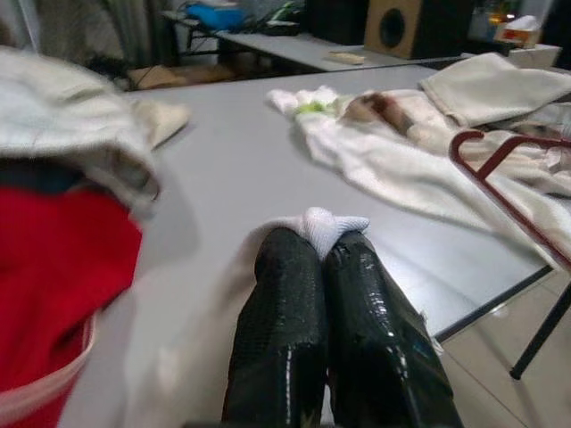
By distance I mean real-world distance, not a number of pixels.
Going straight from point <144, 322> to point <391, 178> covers thirty centimetres.
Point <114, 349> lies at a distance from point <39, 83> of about twenty-three centimetres.
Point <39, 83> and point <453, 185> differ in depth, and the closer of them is point <39, 83>.
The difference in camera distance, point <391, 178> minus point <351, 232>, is thirty-three centimetres.
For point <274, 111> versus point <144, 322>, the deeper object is point <274, 111>.
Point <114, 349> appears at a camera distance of twenty-two centimetres.
